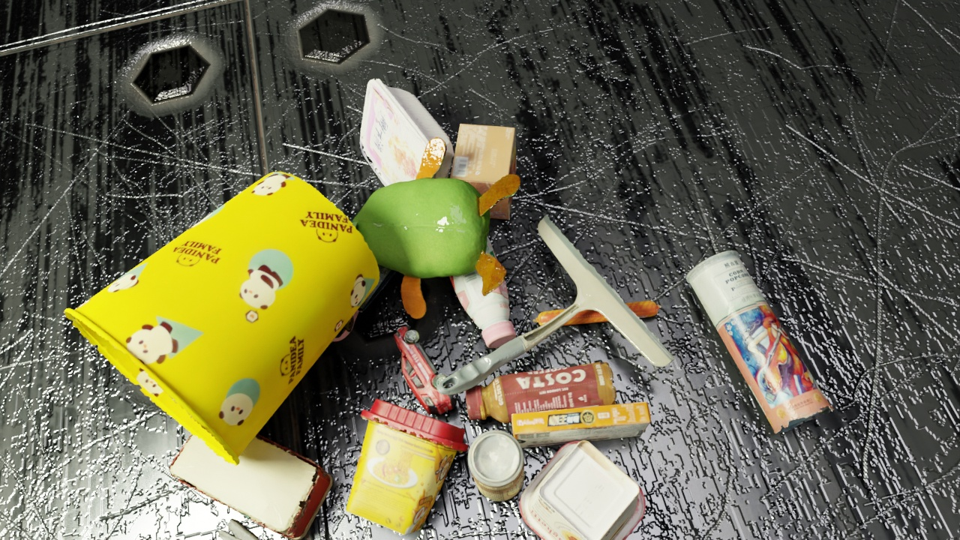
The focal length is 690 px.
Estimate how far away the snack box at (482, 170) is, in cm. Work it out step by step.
Endpoints: (492, 126), (493, 218)
Actual span ≈ 12.8 cm
Apparent span = sqrt((493 - 492)^2 + (218 - 126)^2) = 92 px
Distance from the camera = focal length * actual span / apparent span = 690 * 12.8 / 92 = 96.0 cm
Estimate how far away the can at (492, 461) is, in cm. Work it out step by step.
Endpoints: (497, 430), (497, 501)
Actual span ≈ 7.9 cm
Apparent span = 501 - 430 = 71 px
Distance from the camera = focal length * actual span / apparent span = 690 * 7.9 / 71 = 76.8 cm
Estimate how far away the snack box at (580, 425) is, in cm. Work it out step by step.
Endpoints: (512, 431), (649, 418)
Actual span ≈ 15.9 cm
Apparent span = sqrt((649 - 512)^2 + (431 - 418)^2) = 138 px
Distance from the camera = focal length * actual span / apparent span = 690 * 15.9 / 138 = 79.5 cm
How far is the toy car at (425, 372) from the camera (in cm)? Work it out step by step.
Endpoints: (398, 329), (440, 414)
Actual span ≈ 11.8 cm
Apparent span = sqrt((440 - 398)^2 + (414 - 329)^2) = 95 px
Distance from the camera = focal length * actual span / apparent span = 690 * 11.8 / 95 = 85.7 cm
